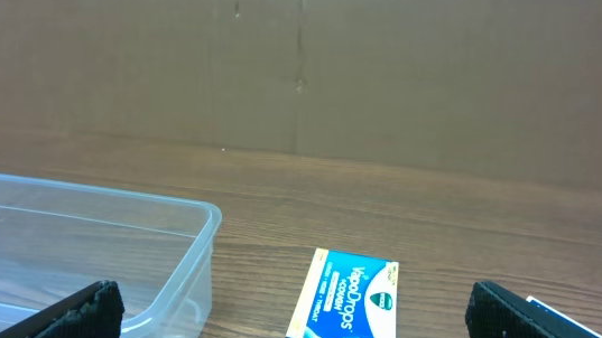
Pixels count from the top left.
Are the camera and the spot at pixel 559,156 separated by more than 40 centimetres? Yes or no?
yes
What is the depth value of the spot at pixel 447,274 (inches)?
15.0
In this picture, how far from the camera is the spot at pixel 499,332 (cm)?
8.3
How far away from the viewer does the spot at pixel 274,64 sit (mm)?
583
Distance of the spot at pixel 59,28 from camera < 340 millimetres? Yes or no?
no
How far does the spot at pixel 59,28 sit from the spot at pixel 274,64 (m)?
0.383
